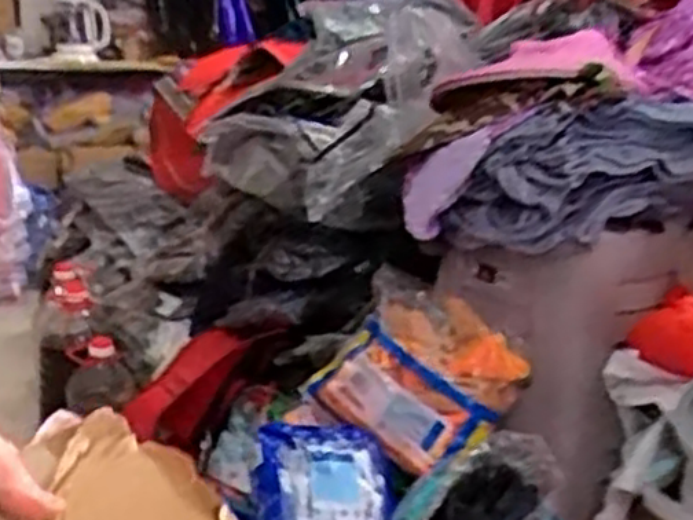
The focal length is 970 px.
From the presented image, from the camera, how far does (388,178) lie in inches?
58.62

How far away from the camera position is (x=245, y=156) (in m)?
1.626

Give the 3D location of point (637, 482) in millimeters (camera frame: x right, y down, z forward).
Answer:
(367, 280, 1232)

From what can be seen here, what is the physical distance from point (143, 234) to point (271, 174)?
2.557ft

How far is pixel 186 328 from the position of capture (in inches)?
75.18

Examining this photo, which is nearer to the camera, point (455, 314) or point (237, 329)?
point (455, 314)

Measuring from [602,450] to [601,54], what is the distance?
529mm

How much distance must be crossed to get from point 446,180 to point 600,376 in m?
0.327

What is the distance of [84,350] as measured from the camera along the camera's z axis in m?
1.964

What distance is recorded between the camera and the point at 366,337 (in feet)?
4.448

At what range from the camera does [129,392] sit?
6.290ft

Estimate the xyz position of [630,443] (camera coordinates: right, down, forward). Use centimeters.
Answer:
(37.5, 24.2, 129.0)

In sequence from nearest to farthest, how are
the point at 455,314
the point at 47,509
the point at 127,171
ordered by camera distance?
the point at 47,509, the point at 455,314, the point at 127,171

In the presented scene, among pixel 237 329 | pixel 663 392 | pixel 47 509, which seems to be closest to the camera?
pixel 47 509

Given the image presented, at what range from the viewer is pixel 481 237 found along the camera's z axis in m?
1.326

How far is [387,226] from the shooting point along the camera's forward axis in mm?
1527

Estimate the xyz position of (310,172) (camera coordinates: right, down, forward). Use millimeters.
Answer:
(-58, -138, 1534)

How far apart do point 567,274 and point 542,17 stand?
1.843 ft

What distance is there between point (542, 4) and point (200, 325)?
858mm

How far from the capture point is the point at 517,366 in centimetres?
124.9

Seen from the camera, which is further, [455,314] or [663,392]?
[455,314]

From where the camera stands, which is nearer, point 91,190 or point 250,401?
point 250,401

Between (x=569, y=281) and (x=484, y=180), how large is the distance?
190mm
